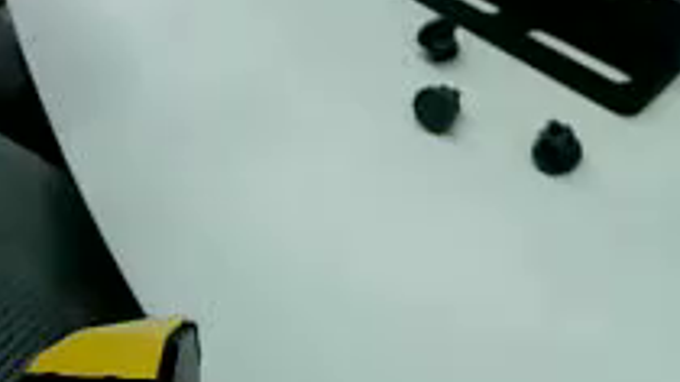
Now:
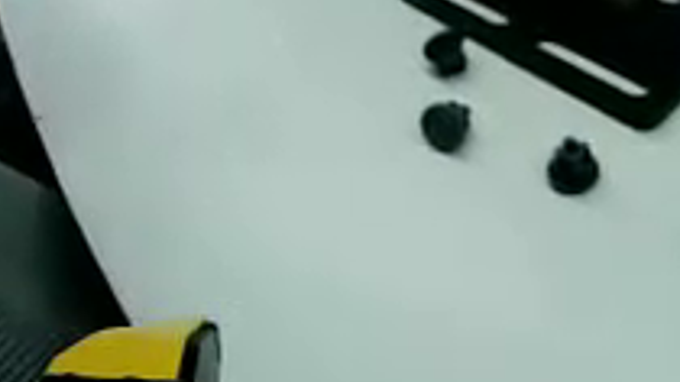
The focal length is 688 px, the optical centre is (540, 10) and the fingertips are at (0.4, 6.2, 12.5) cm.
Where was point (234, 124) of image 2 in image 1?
[234, 110]
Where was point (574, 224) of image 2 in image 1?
[563, 212]
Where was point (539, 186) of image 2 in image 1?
[527, 169]
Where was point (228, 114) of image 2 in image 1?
[228, 101]
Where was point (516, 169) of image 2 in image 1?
[505, 153]
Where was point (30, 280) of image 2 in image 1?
[37, 254]
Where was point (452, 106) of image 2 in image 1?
[443, 89]
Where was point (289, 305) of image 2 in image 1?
[284, 285]
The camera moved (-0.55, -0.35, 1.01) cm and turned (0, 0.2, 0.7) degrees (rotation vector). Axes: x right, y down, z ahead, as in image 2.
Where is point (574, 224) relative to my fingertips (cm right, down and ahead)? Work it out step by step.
Match in image 1: (563, 212)
Lens distortion: too large to triangulate
Depth ~ 22.1 cm
Right of the camera ~ 1.2 cm
Down from the camera ~ 7.1 cm
From the fingertips = (right, down, depth) - fingertips = (1.2, 7.1, 22.1) - (0.4, 6.2, 12.5) = (0.8, 0.9, 9.6) cm
Would closing now pinch that exact spot? no
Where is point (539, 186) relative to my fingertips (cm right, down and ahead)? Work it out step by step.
Match in image 1: (527, 169)
Lens distortion: small
Corrected for the turn = (527, 169) rotated by (0, -0.2, -0.7) degrees = (527, 169)
Parallax in y = 169 - 186 = -17 px
Pixels from centre = 169 - 10 = 159 px
Depth = (focal length * move down - pixels from centre * move ahead) / parallax = (688 * (-0.35) - 159 * 1.01) / (-17) = (-240.8 - 160.59) / (-17) = -401.39 / (-17) = 23.6 cm
Right of the camera ~ 0.0 cm
Down from the camera ~ 6.2 cm
From the fingertips = (right, down, depth) - fingertips = (0.0, 6.2, 23.6) - (0.4, 6.2, 12.5) = (-0.4, 0.0, 11.1) cm
Would closing now pinch that exact spot? no
